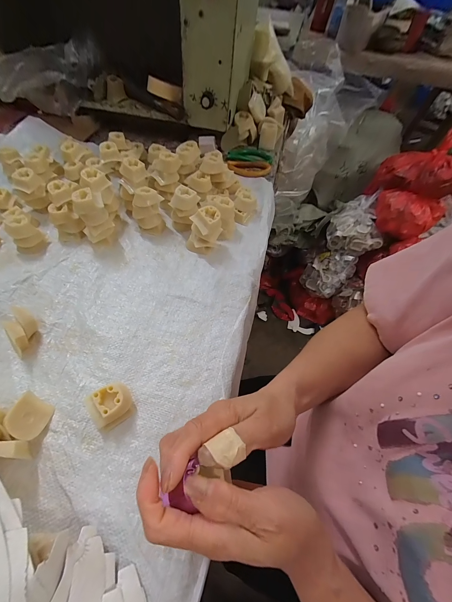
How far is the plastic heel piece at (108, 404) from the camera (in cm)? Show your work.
Edges: (90, 415), (131, 395)
Real size ≈ 5.2 cm
Apparent size = √((131 - 90)² + (415 - 395)²) = 46 px
Focal length ≈ 250 px
Depth = focal length · real size / apparent size = 250 · 5.2 / 46 = 28.3 cm
